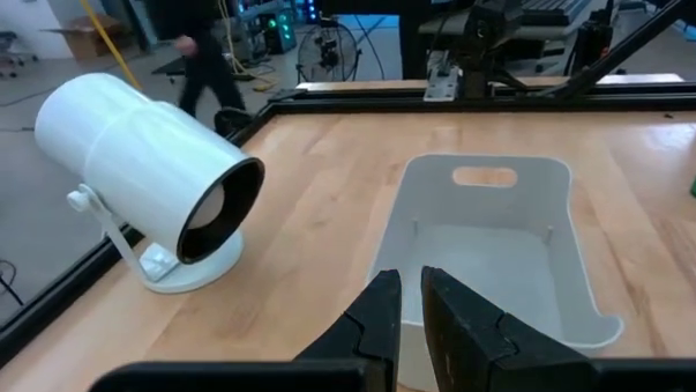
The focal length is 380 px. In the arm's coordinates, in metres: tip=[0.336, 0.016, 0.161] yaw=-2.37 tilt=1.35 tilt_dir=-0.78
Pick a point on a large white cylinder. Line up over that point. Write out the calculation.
Large white cylinder: at (173, 178)
Going straight down, the gripper lands: below the picture
Gap right in the picture ≈ -0.166 m
Gap up in the picture ≈ 0.168 m
Picture right, in the arm's axes = (cos(yaw), sin(yaw)) = (cos(-2.37), sin(-2.37)) = (-0.717, -0.697)
Picture up, in the arm's axes = (-sin(yaw), cos(yaw)) = (0.697, -0.717)
Move = gap right · picture right + gap up · picture up = -0.166 · (-0.717, -0.697) + 0.168 · (0.697, -0.717) = (0.236, -0.005) m
Target = tip + move = (0.336, 0.016) + (0.236, -0.005) = (0.572, 0.011) m
Distance to move = √(0.236² + (-0.005)²) = 0.236 m
Lined up to begin with (within 0.02 m)? 0.236 ≥ 0.02, so no
